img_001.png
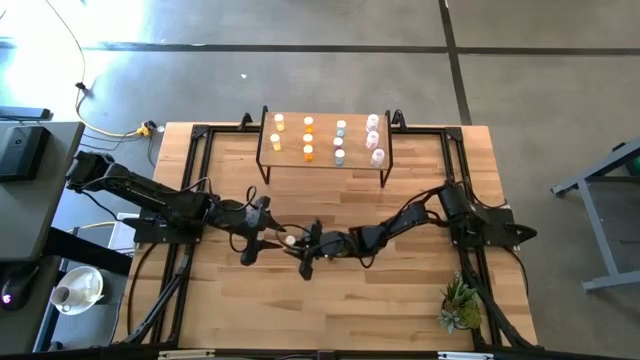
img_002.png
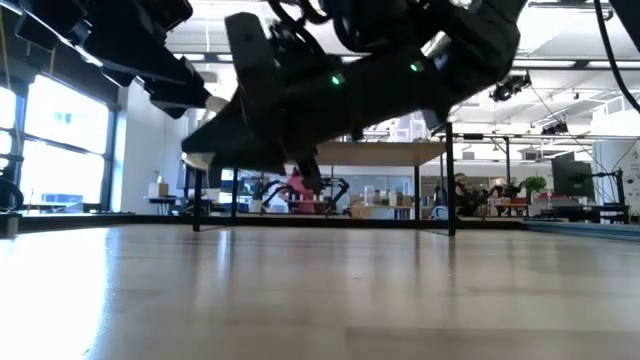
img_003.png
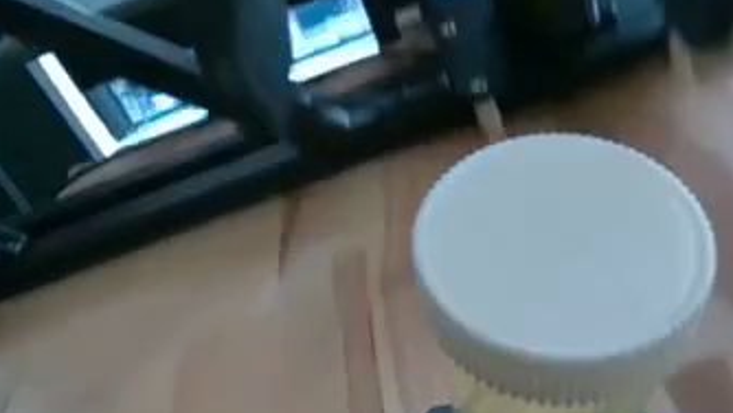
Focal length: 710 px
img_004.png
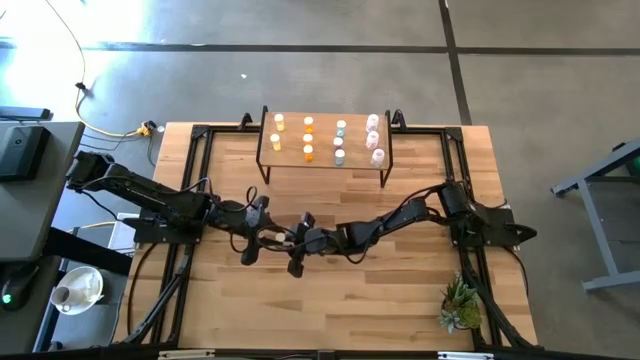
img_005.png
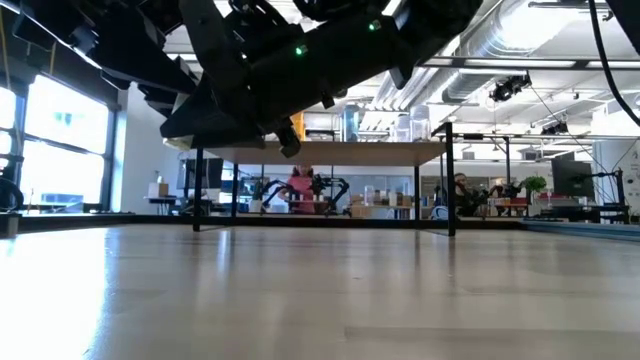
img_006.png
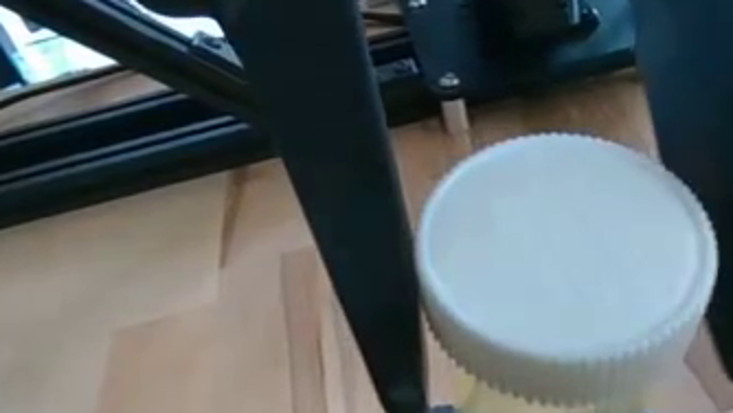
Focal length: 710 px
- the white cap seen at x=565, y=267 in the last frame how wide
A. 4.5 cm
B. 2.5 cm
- B
